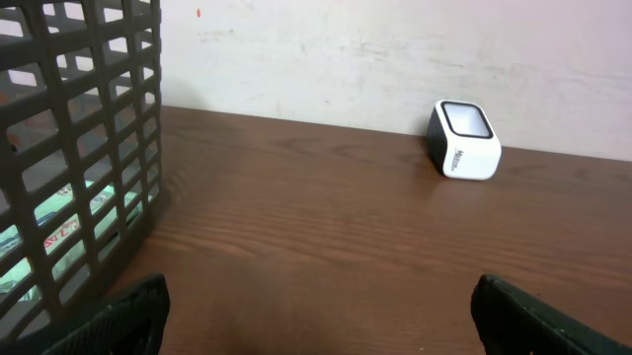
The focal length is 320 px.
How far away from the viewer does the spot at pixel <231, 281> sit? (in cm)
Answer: 30
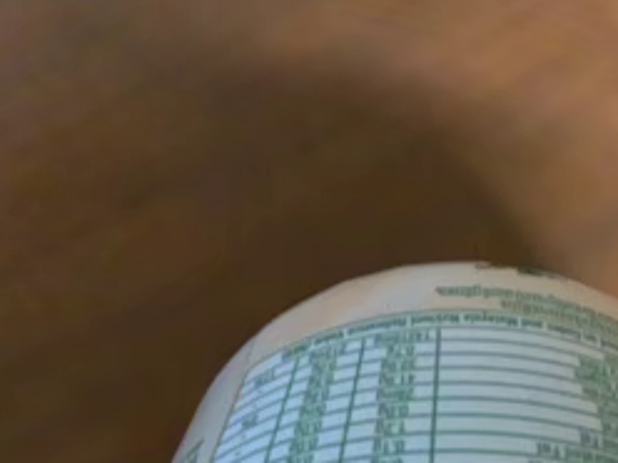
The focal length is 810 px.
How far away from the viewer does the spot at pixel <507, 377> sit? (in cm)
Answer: 7
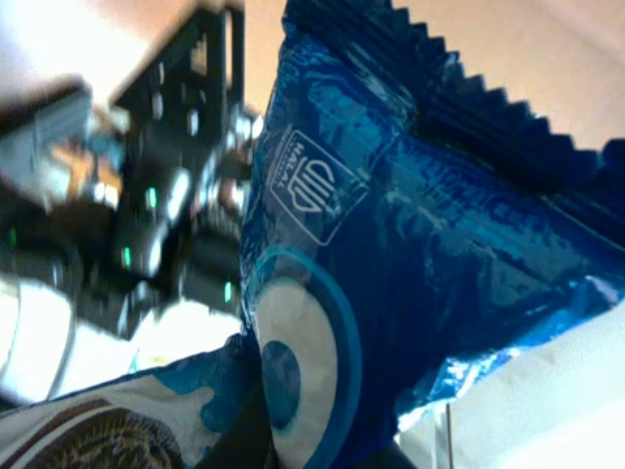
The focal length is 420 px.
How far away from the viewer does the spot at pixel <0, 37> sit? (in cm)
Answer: 33
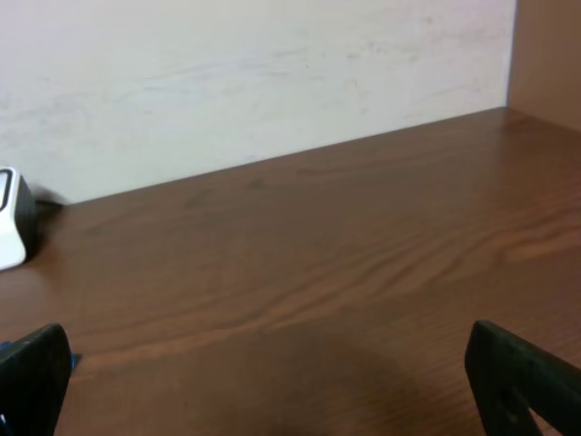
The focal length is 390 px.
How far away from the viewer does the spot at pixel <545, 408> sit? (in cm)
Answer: 7
